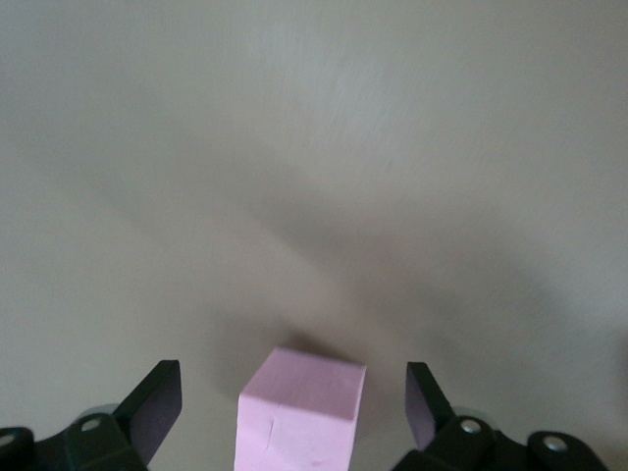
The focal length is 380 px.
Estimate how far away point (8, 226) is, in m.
0.295
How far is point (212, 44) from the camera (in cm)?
24.0
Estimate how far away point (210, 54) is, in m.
0.241
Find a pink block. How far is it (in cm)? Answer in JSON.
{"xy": [299, 402], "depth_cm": 20.9}
